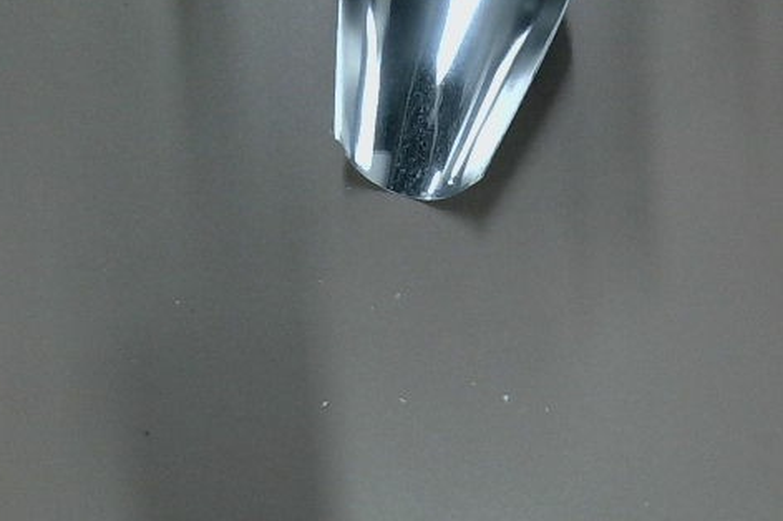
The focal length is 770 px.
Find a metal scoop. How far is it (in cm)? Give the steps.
Location: (445, 32)
Edge pixels: (337, 69), (533, 76)
Apparent size = √((533 − 337)² + (76 − 69)²) = 196 px
True size ≈ 8.2 cm
Depth = focal length × true size / apparent size = 770 × 8.2 / 196 = 32.2 cm
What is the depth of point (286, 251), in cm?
35.2
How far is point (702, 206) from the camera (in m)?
0.351
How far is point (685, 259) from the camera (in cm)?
35.1
